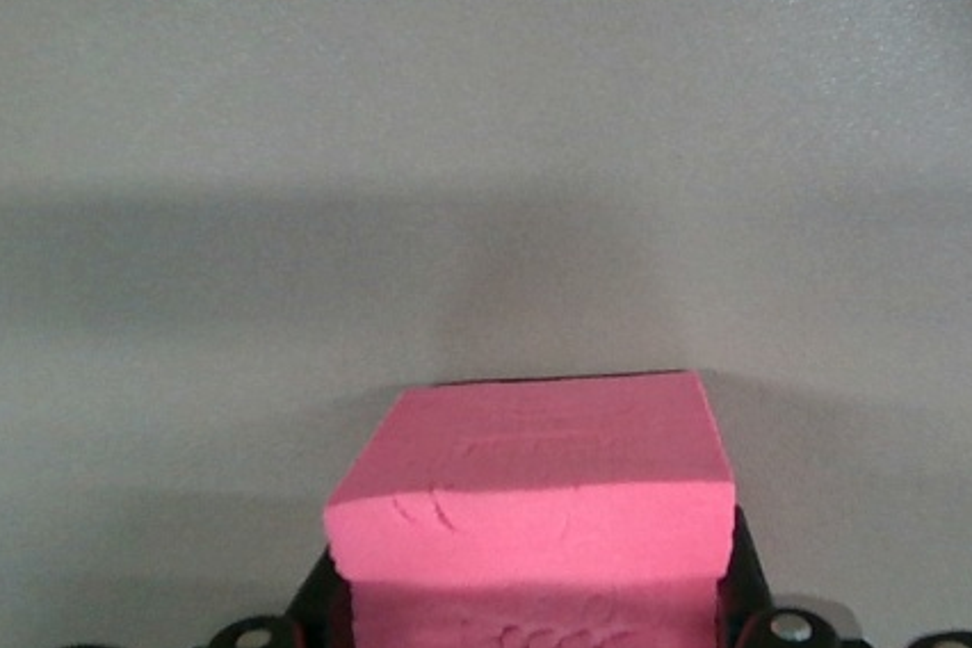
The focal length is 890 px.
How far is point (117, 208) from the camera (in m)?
0.189
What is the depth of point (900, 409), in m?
0.187
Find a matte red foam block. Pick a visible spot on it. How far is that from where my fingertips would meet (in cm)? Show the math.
Where the fingertips would meet: pixel (545, 546), depth ≈ 16.4 cm
Matte red foam block: pixel (530, 530), depth ≈ 12.7 cm
Forward = object depth − fingertip depth = 12.7 − 16.4 = -3.7 cm
Right of the fingertips ≈ 0.0 cm
Down from the fingertips ≈ -1.6 cm
Straight-line distance = √(forward² + right² + down²) = √((-3.7)² + 0.0² + (-1.6)²) = 4.0 cm
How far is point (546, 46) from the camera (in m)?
0.180
